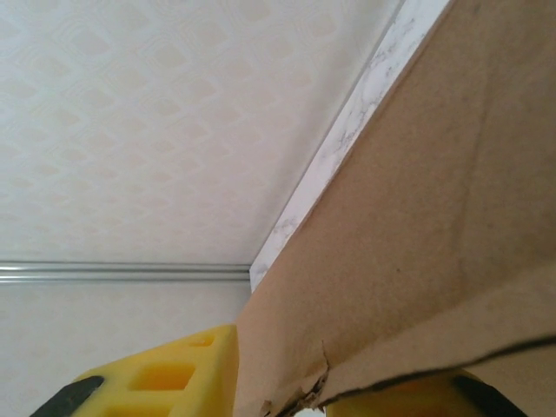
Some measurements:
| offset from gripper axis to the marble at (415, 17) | Right by 11.3 centimeters, then up by 10.1 centimeters |
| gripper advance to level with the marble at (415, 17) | 25.9 centimeters |
